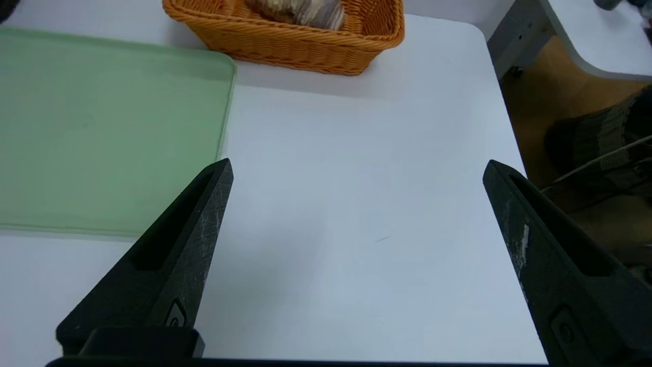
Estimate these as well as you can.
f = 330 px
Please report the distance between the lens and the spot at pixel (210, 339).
0.302 m
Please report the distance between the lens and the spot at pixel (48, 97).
0.391 m
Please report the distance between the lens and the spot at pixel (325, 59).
0.443 m
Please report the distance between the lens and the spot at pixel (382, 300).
0.339 m
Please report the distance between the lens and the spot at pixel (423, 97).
0.479 m
